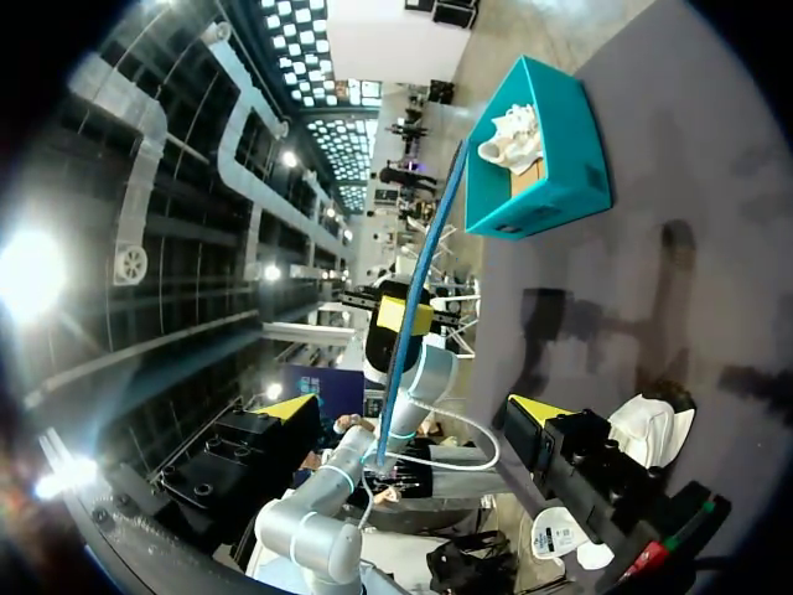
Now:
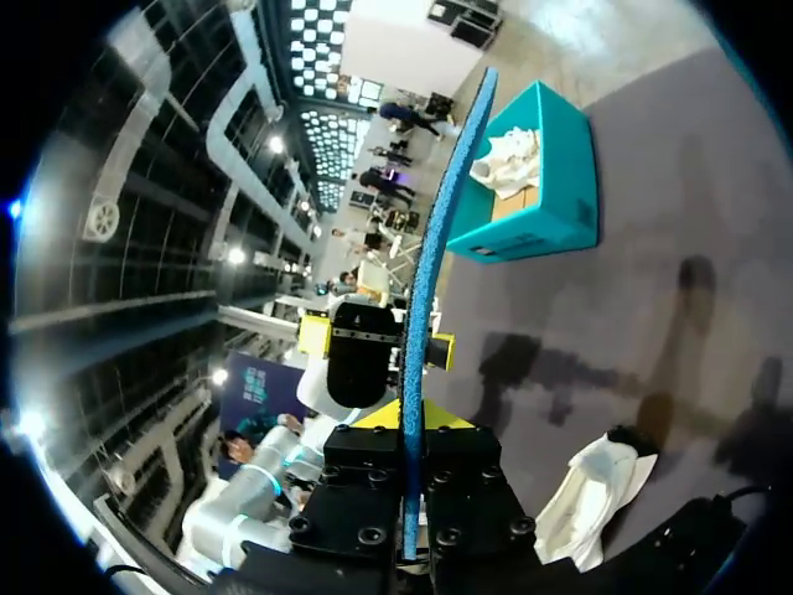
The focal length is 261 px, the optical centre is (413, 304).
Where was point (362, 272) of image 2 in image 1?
[399, 266]
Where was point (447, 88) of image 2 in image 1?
[445, 73]
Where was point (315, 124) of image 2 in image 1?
[323, 132]
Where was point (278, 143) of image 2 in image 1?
[291, 157]
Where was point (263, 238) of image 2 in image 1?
[295, 251]
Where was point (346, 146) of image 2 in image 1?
[359, 148]
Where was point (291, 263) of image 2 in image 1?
[328, 270]
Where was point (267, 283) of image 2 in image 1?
[307, 293]
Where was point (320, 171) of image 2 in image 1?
[339, 176]
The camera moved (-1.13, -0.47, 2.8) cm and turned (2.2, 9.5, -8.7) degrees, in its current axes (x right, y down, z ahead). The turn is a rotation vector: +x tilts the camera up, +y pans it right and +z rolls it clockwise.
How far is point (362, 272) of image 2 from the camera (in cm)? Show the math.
In image 1: (399, 266)
Lens distortion: small
Without the rotation = (399, 266) rotated by (-2.2, -9.5, 8.7) degrees = (360, 270)
Shift in x = 360 - 362 = -2 px, too small to triangulate
Estimated depth: about 283.3 cm
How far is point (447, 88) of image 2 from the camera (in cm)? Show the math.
In image 1: (445, 73)
Lens distortion: too large to triangulate
Estimated depth: about 406.7 cm
